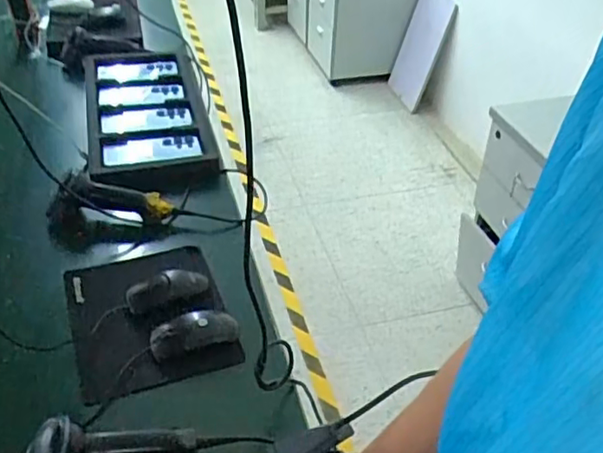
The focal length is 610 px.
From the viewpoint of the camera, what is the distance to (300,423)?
73.0cm

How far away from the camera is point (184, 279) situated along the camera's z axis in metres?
0.83

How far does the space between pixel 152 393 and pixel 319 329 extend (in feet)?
3.32

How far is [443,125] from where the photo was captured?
2598 millimetres

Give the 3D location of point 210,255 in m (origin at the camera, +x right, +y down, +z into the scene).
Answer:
(-0.131, 0.042, 0.883)

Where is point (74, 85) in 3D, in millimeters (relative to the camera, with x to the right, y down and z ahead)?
(-476, -296, 1282)

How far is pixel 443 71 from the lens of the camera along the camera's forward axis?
2.60 metres

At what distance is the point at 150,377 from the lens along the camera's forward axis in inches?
29.09

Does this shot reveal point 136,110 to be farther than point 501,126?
No

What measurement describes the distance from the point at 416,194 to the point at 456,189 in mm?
167

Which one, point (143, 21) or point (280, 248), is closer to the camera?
point (143, 21)

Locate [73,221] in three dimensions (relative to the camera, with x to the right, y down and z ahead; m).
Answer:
(-0.345, -0.007, 0.922)

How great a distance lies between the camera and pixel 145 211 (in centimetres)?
94.4

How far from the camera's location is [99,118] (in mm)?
1110

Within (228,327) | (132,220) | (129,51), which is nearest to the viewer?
(228,327)

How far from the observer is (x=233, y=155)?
88.70 inches

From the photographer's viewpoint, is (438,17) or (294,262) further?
(438,17)

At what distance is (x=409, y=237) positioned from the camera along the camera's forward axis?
6.734 feet

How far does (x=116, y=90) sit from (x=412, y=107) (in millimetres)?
1720

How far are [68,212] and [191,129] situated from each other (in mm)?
318

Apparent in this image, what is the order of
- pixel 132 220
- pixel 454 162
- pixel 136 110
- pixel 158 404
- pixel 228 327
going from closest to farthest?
pixel 158 404, pixel 228 327, pixel 132 220, pixel 136 110, pixel 454 162

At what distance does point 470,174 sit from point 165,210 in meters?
1.68

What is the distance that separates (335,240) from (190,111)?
2.967 ft
